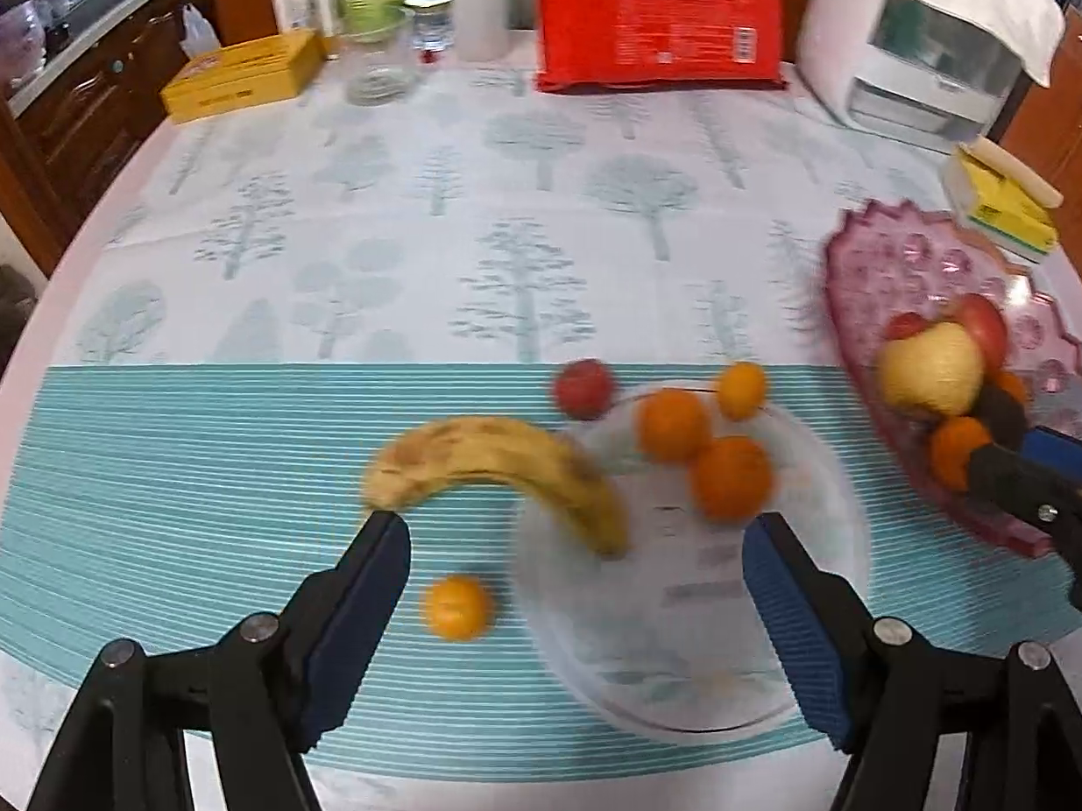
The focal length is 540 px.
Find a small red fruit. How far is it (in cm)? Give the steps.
Location: (584, 387)
Opposite edges: (555, 405), (613, 376)
Size in the image = sqrt((613 - 555)^2 + (405 - 376)^2) = 65 px
True size ≈ 3.4 cm
Depth = focal length * true size / size in the image = 540 * 3.4 / 65 = 28.2 cm
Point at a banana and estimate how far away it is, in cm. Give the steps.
Location: (495, 462)
Opposite edges: (377, 452), (619, 498)
Size in the image = sqrt((619 - 377)^2 + (498 - 452)^2) = 246 px
True size ≈ 12.1 cm
Depth = focal length * true size / size in the image = 540 * 12.1 / 246 = 26.6 cm
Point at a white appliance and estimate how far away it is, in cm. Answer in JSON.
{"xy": [915, 41], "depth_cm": 40.3}
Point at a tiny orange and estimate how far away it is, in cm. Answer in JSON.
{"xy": [457, 607], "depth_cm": 21.3}
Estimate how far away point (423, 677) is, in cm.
22.3
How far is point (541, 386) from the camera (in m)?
0.311
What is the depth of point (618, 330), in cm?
33.7
